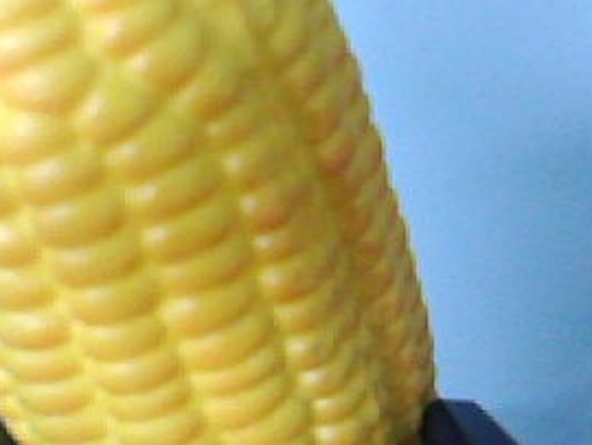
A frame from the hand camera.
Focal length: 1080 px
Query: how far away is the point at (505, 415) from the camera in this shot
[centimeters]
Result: 25.2 centimeters
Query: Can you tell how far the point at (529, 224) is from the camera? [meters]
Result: 0.260 meters
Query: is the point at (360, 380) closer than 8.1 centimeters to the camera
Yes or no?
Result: no
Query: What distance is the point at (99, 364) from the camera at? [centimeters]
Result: 9.3 centimeters
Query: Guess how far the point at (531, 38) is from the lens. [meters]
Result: 0.269 meters
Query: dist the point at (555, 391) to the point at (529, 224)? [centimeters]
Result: 3.9 centimeters
